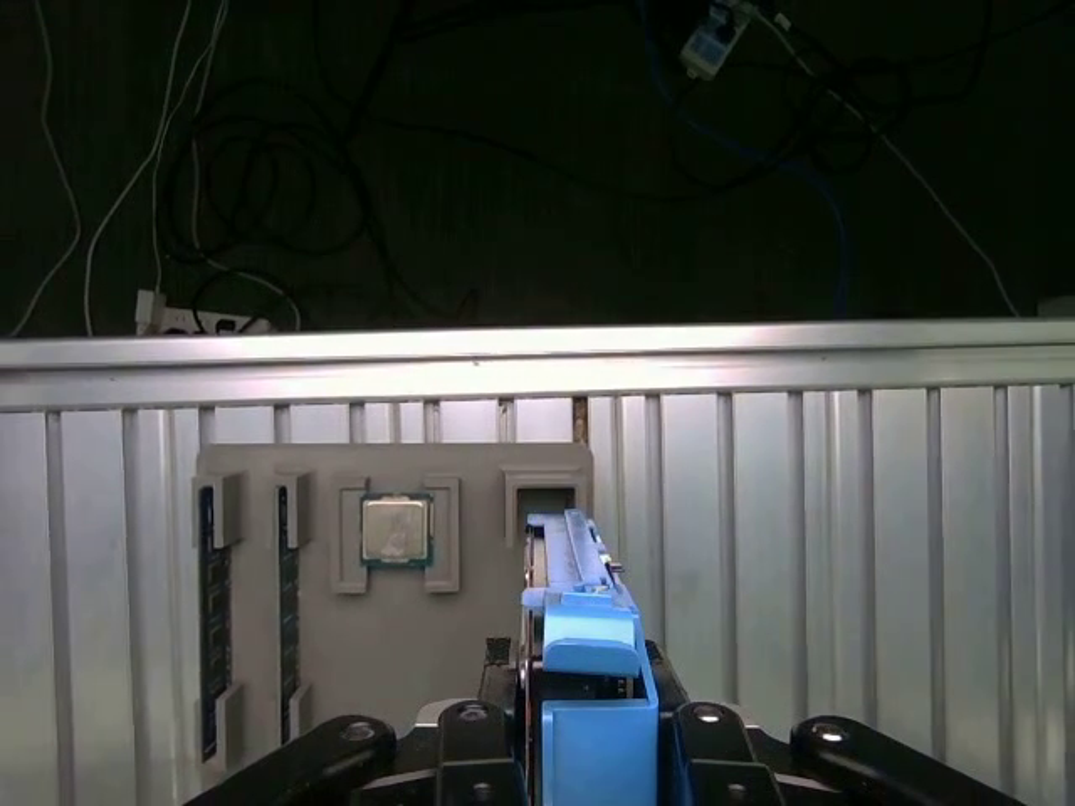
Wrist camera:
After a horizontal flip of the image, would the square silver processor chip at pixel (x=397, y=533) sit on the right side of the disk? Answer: yes
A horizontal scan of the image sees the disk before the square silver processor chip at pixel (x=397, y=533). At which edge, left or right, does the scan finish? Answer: left
